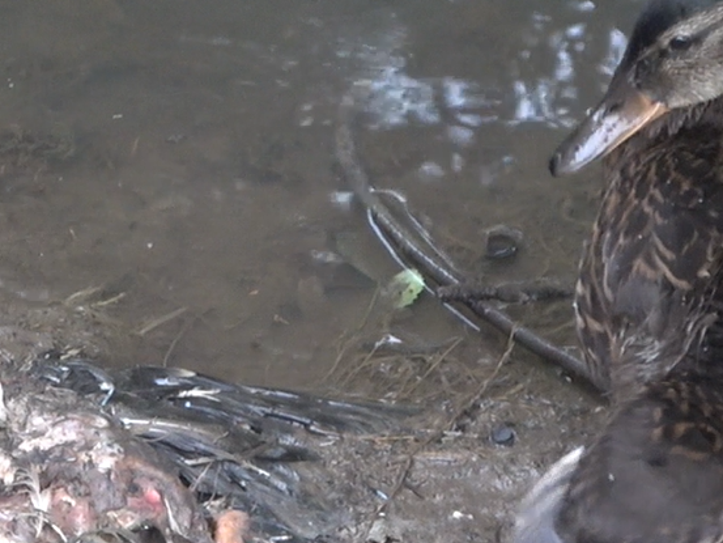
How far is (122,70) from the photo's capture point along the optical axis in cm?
561

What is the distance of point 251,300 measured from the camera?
5.00m

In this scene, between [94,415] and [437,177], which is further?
[437,177]

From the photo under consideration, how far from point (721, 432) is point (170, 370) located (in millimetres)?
1740

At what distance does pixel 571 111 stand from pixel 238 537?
2405 mm

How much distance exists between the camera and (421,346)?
4886 millimetres

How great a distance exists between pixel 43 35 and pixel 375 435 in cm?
224

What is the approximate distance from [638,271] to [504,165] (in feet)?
4.40

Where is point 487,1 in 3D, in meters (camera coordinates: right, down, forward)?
(0.46, -0.99, 5.85)

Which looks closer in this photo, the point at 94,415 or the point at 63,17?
the point at 94,415

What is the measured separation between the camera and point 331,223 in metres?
5.24

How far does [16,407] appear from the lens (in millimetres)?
3747

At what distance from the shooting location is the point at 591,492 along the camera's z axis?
131 inches

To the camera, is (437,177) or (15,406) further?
(437,177)

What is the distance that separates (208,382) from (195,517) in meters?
0.93

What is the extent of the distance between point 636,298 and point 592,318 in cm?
25

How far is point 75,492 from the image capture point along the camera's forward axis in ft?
11.6

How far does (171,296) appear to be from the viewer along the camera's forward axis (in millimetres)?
4976

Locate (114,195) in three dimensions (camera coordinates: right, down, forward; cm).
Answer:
(-83, -26, 524)

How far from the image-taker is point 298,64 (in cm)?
567

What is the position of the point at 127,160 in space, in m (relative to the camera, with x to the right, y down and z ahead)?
(-0.81, -0.38, 5.35)
